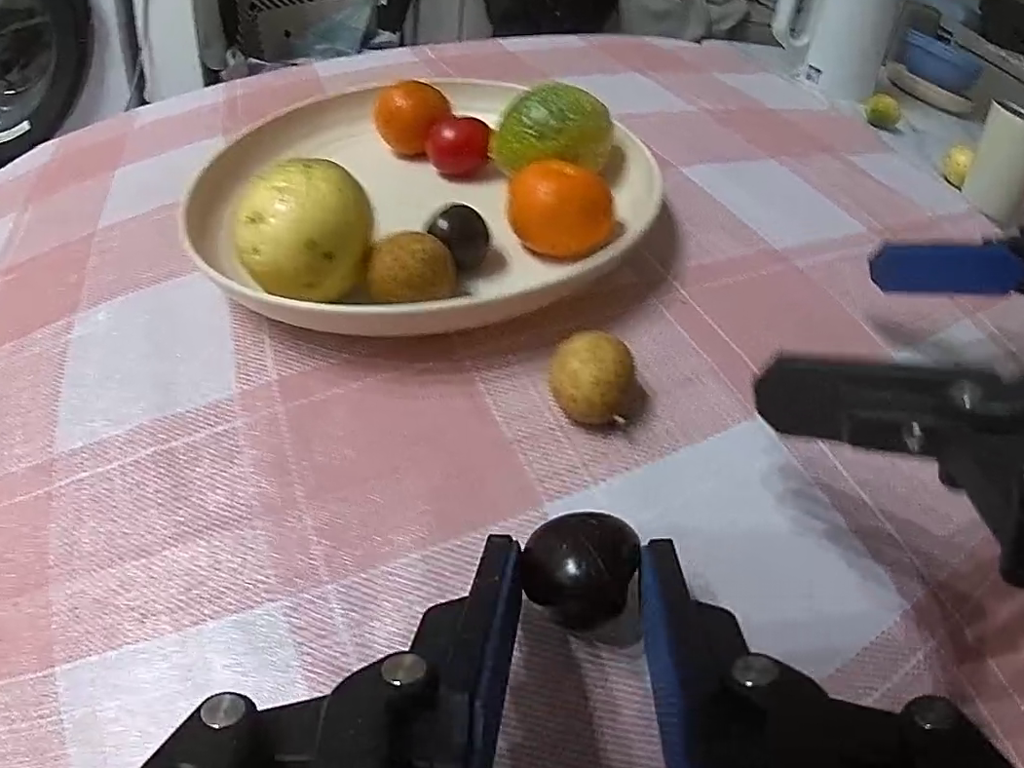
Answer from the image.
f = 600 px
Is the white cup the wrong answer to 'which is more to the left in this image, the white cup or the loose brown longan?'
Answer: yes
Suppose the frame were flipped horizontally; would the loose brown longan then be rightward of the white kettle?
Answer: yes
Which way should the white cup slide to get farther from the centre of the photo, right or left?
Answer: right
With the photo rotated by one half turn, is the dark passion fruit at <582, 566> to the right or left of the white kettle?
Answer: right
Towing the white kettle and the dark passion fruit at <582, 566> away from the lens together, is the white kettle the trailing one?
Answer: no
